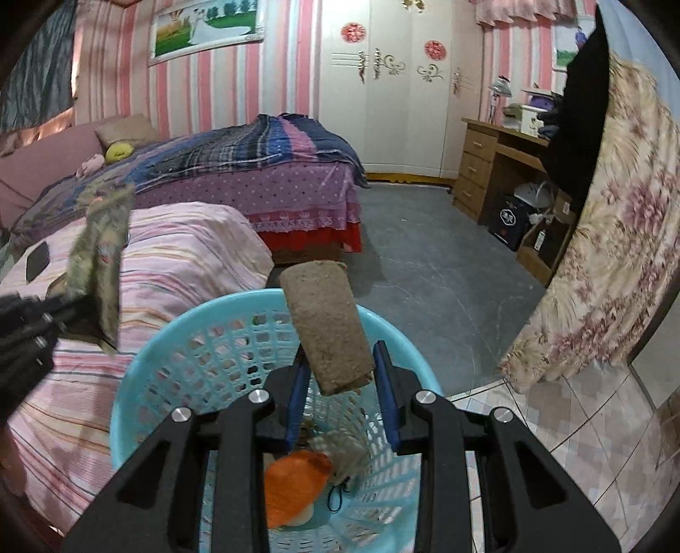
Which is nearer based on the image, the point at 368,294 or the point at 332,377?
the point at 332,377

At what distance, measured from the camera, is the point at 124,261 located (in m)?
0.294

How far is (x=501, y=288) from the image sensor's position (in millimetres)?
1101

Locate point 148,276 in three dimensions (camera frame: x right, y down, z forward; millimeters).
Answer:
(-245, -4, 270)

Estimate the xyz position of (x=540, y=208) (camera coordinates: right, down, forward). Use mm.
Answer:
(1244, -439, 1238)

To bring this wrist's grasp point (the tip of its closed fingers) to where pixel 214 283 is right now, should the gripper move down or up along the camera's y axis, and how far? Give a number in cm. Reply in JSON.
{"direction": "up", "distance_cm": 3.1}

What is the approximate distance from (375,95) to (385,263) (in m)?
1.609

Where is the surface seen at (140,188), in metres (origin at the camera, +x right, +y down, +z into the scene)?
(-0.772, -0.351, 0.749)

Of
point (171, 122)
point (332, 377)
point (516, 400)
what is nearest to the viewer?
point (332, 377)

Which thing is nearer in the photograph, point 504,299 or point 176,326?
point 176,326

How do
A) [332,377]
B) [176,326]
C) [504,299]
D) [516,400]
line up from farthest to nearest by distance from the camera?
[504,299] → [516,400] → [176,326] → [332,377]

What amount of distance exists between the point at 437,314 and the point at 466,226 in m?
0.982

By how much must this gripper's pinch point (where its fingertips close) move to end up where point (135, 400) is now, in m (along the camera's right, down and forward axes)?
(-0.165, 0.060, 0.015)

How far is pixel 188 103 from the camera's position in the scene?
197.8cm

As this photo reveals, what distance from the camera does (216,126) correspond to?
7.303ft

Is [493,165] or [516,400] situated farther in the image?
[493,165]

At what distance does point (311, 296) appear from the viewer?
0.357 feet

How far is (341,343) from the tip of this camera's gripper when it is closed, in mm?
24

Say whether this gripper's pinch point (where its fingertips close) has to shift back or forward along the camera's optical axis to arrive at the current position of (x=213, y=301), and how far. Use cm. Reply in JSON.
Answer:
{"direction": "forward", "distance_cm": 10.4}

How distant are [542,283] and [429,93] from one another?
1872 mm

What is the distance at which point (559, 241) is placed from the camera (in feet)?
3.307

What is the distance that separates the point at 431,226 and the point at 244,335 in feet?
5.044

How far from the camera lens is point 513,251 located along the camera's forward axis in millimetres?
1403

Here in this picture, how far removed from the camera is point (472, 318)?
3.076 ft

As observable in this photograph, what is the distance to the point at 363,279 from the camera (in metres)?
1.109

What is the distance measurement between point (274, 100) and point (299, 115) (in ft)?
1.117

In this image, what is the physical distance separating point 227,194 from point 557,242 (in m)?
1.561
